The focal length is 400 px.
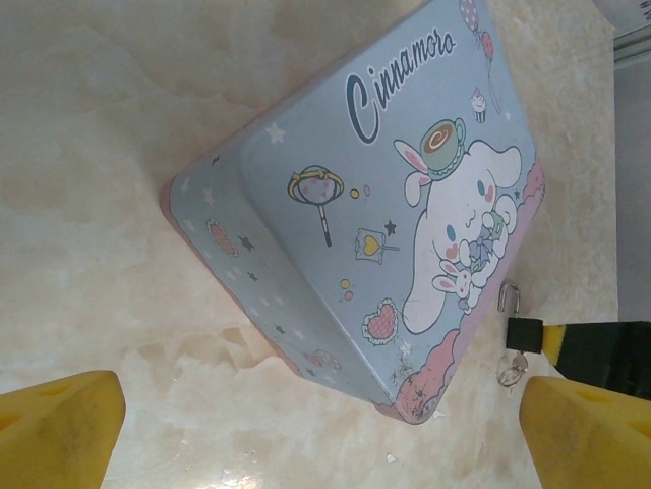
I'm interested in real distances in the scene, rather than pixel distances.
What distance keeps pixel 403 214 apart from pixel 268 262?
56mm

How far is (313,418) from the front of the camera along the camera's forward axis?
8.50 inches

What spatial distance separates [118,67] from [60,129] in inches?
1.38

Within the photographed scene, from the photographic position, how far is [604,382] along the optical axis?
0.273 meters

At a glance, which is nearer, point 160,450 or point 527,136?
point 160,450

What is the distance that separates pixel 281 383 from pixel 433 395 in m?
0.079

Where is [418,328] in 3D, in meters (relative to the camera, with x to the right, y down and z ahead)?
(0.039, 0.032, 0.158)

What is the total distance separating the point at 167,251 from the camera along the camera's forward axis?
0.558 feet

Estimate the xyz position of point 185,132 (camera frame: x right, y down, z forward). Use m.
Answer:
(-0.059, -0.051, 0.177)

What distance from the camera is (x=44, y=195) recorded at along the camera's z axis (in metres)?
0.143

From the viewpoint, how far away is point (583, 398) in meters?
0.078

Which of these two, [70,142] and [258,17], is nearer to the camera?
[70,142]

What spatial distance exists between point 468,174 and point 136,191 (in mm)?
145

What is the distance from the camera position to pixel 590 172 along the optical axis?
0.512 metres

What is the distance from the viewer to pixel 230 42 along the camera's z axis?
0.192 m

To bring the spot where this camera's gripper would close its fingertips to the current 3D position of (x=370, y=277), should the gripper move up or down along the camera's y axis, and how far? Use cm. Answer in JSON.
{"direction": "up", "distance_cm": 2.4}

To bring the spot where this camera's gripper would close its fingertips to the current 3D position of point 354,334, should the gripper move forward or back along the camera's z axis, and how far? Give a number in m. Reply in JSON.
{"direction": "forward", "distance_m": 0.041}

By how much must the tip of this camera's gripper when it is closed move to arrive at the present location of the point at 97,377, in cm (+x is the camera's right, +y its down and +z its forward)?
(-4.9, -0.6, -0.8)

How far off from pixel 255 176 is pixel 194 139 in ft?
0.269

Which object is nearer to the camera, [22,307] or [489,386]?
[22,307]

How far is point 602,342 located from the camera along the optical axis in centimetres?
27.7

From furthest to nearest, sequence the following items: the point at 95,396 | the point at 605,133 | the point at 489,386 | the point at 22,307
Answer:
1. the point at 605,133
2. the point at 489,386
3. the point at 22,307
4. the point at 95,396

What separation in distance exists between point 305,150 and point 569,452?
100 millimetres

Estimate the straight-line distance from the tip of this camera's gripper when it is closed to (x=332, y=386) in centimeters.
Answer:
9.4

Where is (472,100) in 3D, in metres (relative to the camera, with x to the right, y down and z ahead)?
(0.072, -0.069, 0.187)

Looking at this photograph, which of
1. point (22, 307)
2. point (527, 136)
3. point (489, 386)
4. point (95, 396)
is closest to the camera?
point (95, 396)

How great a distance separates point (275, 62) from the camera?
0.682ft
